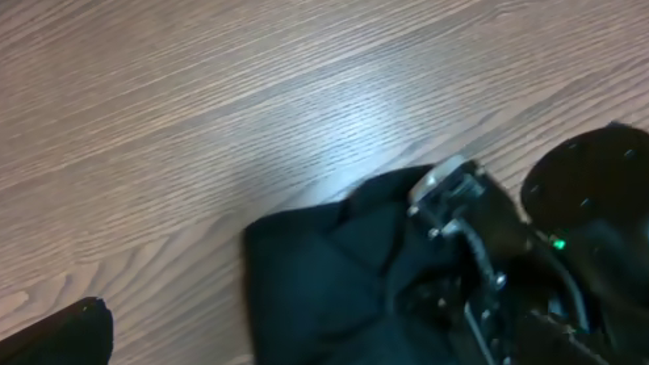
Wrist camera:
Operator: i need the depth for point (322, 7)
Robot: 38.8 cm
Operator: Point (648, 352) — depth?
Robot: 19.9 cm
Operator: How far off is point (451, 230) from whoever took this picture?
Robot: 25.9 cm
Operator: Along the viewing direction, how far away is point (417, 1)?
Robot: 39.2 cm
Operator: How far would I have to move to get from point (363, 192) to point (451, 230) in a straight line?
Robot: 12.9 cm
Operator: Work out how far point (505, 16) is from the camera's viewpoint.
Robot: 39.4 cm
